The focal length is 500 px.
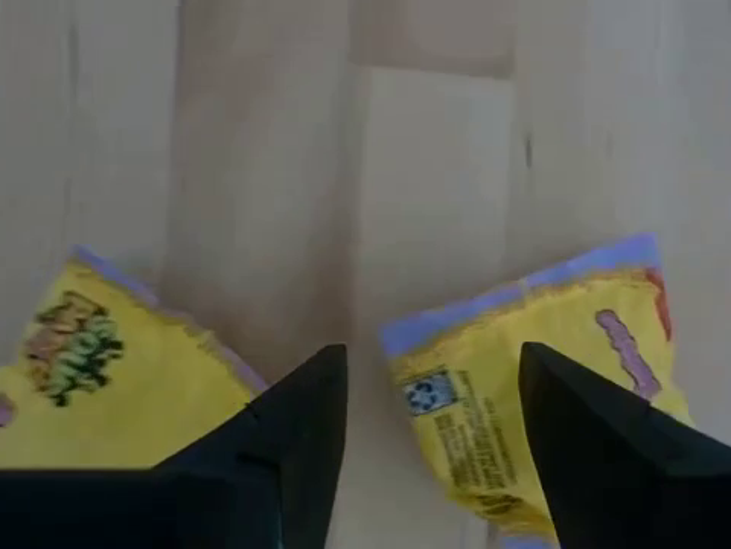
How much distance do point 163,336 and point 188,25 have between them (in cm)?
7.9

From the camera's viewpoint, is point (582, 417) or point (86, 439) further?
point (86, 439)

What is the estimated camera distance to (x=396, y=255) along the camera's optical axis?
13.1cm

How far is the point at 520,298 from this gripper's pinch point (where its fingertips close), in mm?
33

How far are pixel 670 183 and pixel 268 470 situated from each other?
136 mm

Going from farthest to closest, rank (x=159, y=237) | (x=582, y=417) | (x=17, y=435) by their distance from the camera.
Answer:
(x=159, y=237) → (x=17, y=435) → (x=582, y=417)

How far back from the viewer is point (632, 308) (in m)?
0.122

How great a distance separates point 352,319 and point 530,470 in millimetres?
56

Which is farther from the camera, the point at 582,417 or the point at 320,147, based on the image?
the point at 320,147

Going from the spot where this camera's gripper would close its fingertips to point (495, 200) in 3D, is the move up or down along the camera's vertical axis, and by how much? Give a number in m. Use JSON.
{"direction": "up", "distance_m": 0.039}

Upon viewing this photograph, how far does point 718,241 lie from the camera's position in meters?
0.139

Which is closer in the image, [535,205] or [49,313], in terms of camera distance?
[49,313]

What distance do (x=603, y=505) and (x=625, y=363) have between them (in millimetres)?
59

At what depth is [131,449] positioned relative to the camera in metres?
0.109

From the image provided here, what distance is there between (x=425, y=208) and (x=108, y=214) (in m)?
0.081

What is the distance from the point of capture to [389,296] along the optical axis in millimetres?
131

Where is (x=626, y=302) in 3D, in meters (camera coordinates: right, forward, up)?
(0.065, 0.122, -0.007)

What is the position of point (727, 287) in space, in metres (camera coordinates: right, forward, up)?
(0.104, 0.139, -0.004)

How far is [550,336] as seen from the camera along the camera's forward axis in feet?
0.390

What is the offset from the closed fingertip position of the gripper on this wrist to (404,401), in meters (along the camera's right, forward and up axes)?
(-0.003, 0.022, -0.014)

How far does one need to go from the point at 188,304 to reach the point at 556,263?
9.8 cm

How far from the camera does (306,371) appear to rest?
0.294ft

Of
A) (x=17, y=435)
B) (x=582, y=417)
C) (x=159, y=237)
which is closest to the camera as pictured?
(x=582, y=417)

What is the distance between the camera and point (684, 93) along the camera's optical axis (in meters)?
0.139

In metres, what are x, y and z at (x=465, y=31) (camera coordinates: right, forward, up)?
(0.027, 0.134, 0.066)

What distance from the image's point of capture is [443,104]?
13.3 centimetres

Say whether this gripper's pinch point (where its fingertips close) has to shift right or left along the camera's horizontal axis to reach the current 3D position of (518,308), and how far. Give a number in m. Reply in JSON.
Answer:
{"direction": "right", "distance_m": 0.024}
